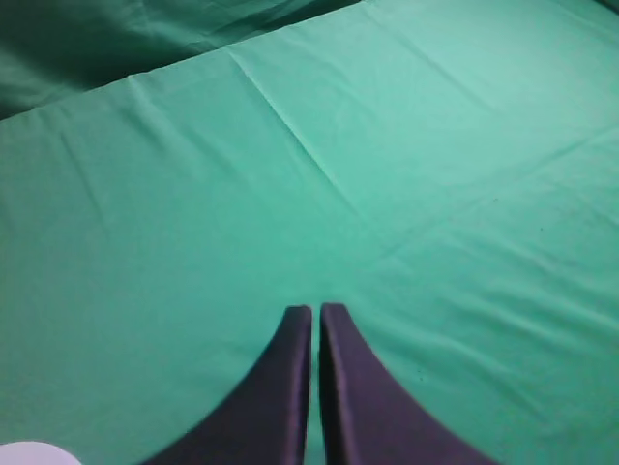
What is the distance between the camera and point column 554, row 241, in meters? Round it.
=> 0.44
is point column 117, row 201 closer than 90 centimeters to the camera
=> yes
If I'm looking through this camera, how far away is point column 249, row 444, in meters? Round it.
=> 0.06
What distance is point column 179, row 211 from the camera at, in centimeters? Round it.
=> 44
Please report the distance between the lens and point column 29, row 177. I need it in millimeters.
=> 449
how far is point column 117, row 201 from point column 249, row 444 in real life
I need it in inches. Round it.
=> 16
